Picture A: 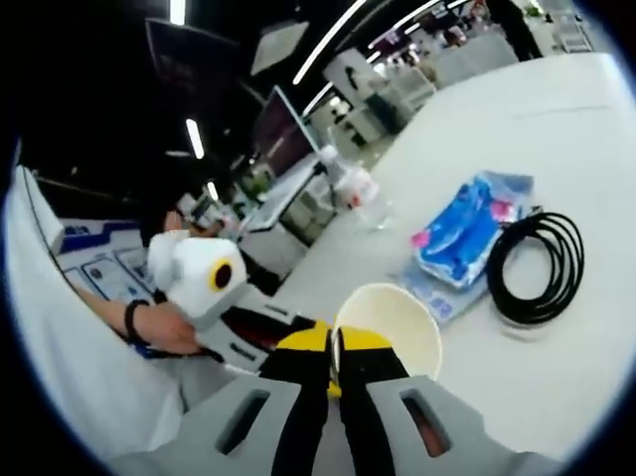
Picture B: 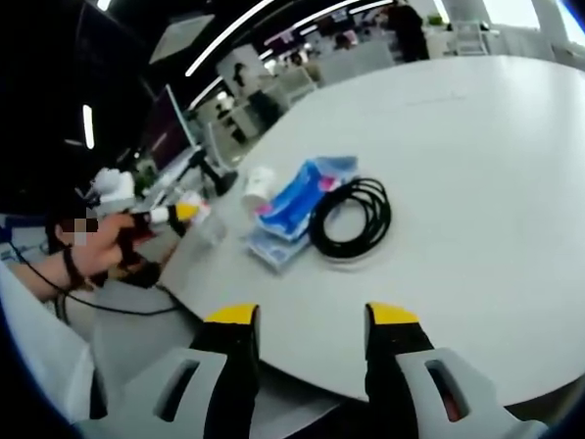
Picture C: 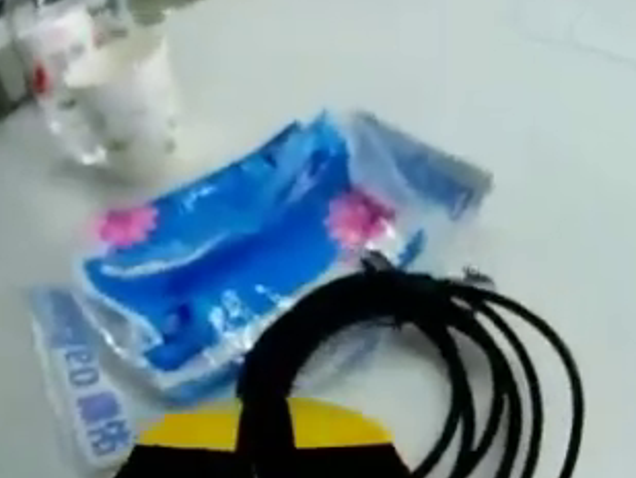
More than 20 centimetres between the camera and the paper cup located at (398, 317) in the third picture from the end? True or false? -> false
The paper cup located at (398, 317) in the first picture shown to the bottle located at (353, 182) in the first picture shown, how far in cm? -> My estimate is 25.4 centimetres.
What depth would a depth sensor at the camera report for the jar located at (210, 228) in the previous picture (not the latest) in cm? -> Roughly 38.7 centimetres from the viewpoint.
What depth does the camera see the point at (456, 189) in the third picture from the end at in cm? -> About 29.7 centimetres from the camera.
